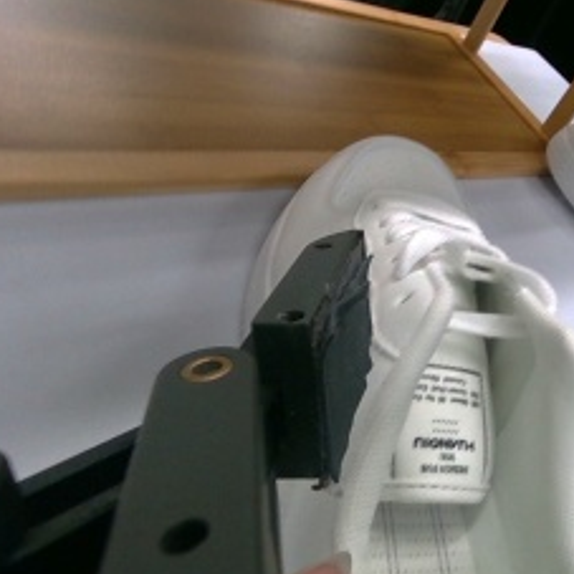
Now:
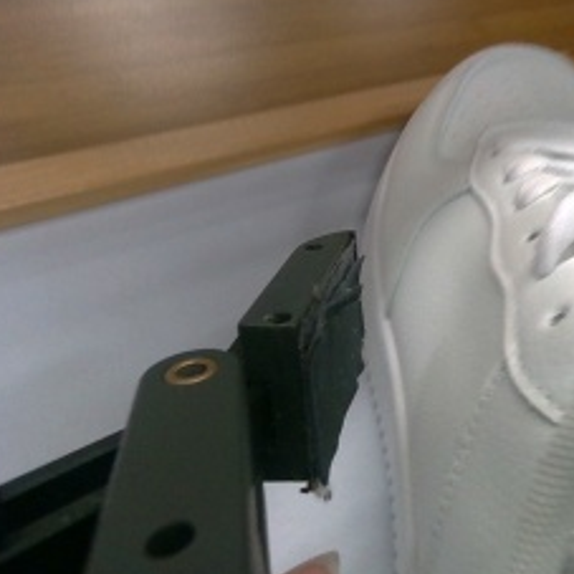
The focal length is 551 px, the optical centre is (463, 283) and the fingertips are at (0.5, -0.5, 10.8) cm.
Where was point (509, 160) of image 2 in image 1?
[385, 212]
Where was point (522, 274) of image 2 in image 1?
[385, 279]
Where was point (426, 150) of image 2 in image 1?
[321, 200]
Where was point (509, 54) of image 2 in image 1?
[395, 143]
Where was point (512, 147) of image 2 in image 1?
[388, 205]
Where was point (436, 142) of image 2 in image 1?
[330, 196]
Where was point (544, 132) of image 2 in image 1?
[414, 200]
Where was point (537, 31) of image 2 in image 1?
[419, 133]
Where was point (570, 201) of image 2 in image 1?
[420, 235]
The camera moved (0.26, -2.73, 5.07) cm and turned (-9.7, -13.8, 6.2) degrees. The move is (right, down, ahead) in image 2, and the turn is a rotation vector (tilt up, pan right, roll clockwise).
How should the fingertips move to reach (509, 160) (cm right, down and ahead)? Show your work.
Match in image 1: (385, 212)
Lens distortion: small
With the camera's turn undone = (385, 212) rotated by (9.7, 13.8, -6.2) degrees = (505, 117)
Parallax in y = 117 - 160 = -43 px
Pixels from centre = 117 - 283 = -166 px
Depth = (focal length × move down - pixels from centre × move ahead) / parallax = (551 × (-2.73) - (-166) × 5.07) / (-43) = (-1504.23 - (-841.62)) / (-43) = -662.61 / (-43) = 15.4 cm
Right of the camera = (x - centre x) × depth / focal length = (509 - 463) × 15.4 / 551 = 1.3 cm
Down from the camera = (y - centre y) × depth / focal length = (160 - 283) × 15.4 / 551 = -3.4 cm
From the fingertips = (right, down, depth) - fingertips = (1.3, -3.4, 15.4) - (0.5, -0.5, 10.8) = (0.8, -2.9, 4.6) cm
Between the fingers? no
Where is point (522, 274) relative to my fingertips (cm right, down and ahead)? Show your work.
Match in image 1: (385, 279)
Lens distortion: small
With the camera's turn undone = (385, 279) rotated by (9.7, 13.8, -6.2) degrees = (513, 186)
Parallax in y = 186 - 274 = -88 px
Pixels from centre = 186 - 283 = -97 px
Depth = (focal length × move down - pixels from centre × move ahead) / parallax = (551 × (-2.73) - (-97) × 5.07) / (-88) = (-1504.23 - (-491.79)) / (-88) = -1012.44 / (-88) = 11.5 cm
Right of the camera = (x - centre x) × depth / focal length = (522 - 463) × 11.5 / 551 = 1.2 cm
Down from the camera = (y - centre y) × depth / focal length = (274 - 283) × 11.5 / 551 = -0.2 cm
From the fingertips = (right, down, depth) - fingertips = (1.2, -0.2, 11.5) - (0.5, -0.5, 10.8) = (0.7, 0.3, 0.7) cm
Between the fingers? maybe
